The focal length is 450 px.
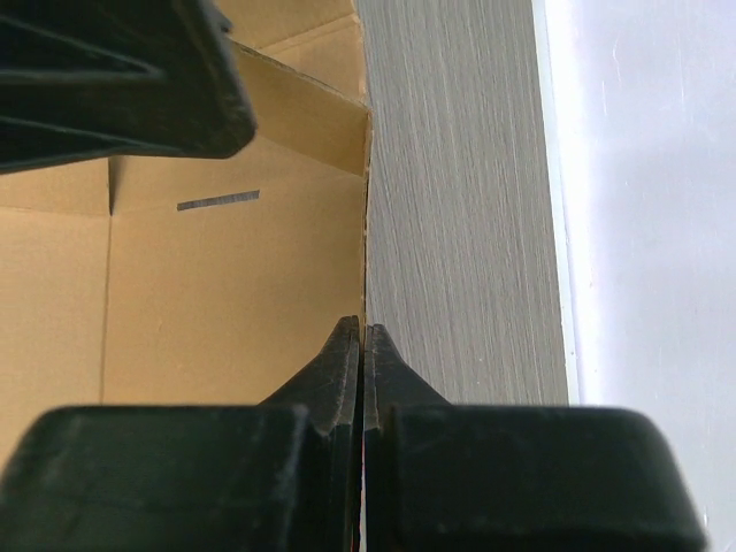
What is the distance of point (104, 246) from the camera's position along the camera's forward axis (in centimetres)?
26.8

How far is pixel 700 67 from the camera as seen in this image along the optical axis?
13.34 inches

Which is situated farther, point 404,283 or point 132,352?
point 404,283

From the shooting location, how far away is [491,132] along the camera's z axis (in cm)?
40.1

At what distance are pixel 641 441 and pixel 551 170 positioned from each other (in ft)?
1.463

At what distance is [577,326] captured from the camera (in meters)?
0.460

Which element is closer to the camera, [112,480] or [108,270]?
[112,480]

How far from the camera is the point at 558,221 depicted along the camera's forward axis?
441mm

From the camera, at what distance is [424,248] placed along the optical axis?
37.3cm

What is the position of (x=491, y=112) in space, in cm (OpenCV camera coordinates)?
(10.9, -14.6, 40.1)

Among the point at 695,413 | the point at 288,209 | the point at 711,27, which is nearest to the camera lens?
the point at 288,209

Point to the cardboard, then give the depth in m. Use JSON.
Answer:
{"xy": [230, 288], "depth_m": 0.229}

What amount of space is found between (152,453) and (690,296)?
44.0 cm

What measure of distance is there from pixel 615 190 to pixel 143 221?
1.289ft

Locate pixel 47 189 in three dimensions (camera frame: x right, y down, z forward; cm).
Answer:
(-18.0, -4.8, 24.9)

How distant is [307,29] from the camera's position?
18.9 centimetres

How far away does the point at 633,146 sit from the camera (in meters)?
0.393

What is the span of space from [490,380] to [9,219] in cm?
37.0
